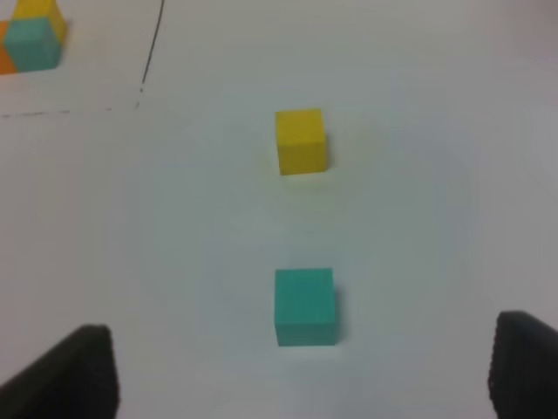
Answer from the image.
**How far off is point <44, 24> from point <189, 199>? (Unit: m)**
0.255 meters.

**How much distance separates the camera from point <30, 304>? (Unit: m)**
0.370 meters.

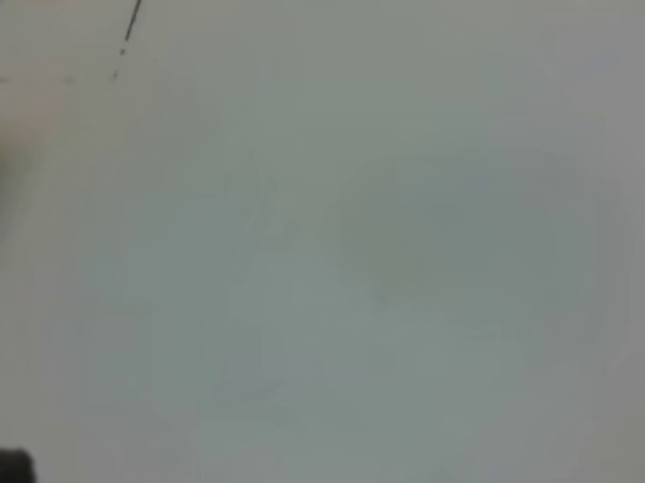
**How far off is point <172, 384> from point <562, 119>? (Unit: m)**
0.247 meters.

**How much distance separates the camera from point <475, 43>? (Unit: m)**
0.502 meters.

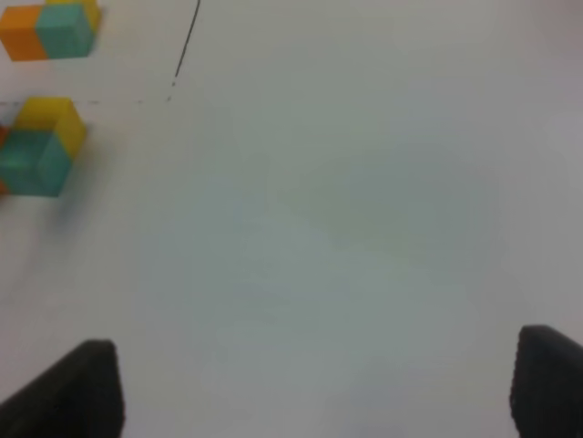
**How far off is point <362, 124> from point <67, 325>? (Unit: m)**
0.274 meters.

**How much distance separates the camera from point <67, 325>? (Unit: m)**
0.362 meters.

